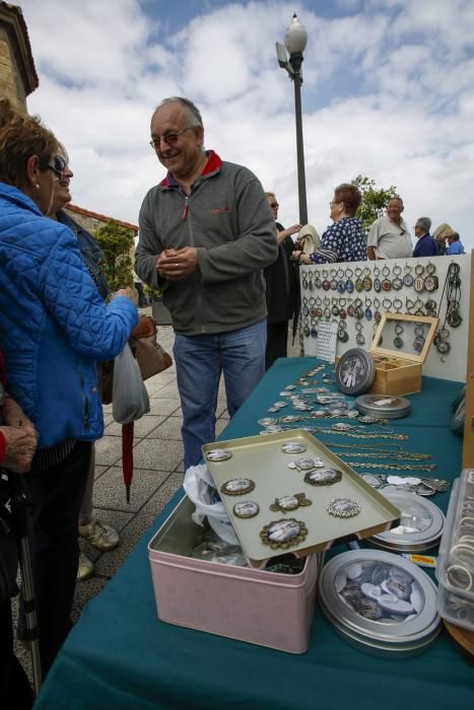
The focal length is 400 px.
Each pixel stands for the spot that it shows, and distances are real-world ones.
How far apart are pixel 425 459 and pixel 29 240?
1.19 meters

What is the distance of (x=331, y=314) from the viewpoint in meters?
2.33

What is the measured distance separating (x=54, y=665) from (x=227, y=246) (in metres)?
1.59

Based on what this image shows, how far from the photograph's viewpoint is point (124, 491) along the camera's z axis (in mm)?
2449

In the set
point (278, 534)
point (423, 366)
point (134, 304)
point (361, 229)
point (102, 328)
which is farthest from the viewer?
point (361, 229)

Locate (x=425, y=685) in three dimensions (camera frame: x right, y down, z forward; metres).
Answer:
(0.25, 0.43, 0.52)

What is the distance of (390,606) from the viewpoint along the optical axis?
24.6 inches

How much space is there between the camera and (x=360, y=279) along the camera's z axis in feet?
7.01

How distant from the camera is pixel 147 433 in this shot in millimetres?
3381

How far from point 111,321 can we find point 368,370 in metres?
1.07

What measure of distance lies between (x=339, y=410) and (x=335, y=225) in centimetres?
178

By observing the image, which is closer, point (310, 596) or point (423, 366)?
point (310, 596)

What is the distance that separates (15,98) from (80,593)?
384 inches

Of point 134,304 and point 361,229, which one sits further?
point 361,229

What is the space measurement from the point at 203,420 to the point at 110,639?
1515 mm

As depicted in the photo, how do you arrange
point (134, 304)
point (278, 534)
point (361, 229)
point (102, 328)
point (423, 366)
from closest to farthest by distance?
1. point (278, 534)
2. point (102, 328)
3. point (134, 304)
4. point (423, 366)
5. point (361, 229)

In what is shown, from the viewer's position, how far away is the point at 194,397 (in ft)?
6.92

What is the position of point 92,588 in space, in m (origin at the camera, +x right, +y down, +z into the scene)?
(-0.61, 1.00, 1.71)

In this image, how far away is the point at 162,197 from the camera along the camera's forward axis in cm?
204

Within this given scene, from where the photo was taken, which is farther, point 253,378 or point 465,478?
point 253,378

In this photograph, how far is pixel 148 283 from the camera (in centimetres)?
206

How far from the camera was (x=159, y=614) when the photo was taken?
0.65m

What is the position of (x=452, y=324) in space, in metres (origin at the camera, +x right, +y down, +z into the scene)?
(0.95, -0.14, 1.77)
